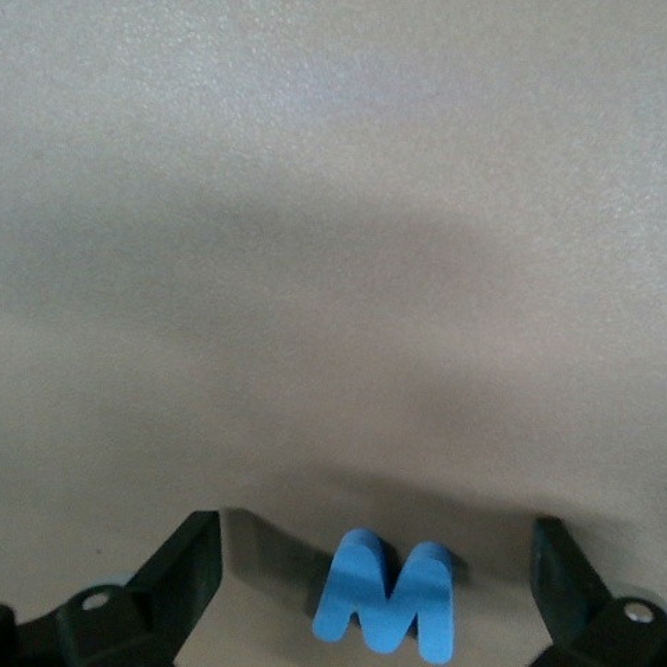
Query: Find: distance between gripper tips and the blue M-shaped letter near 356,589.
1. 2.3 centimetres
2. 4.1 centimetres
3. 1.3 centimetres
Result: 1.
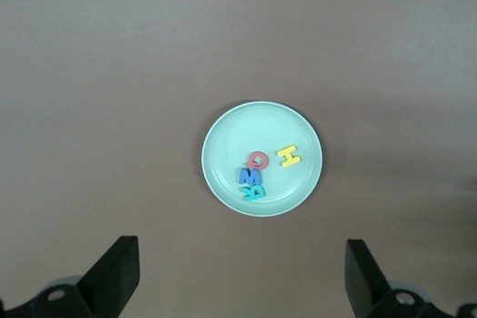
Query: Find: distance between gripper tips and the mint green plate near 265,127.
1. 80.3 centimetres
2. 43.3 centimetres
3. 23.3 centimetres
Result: 2.
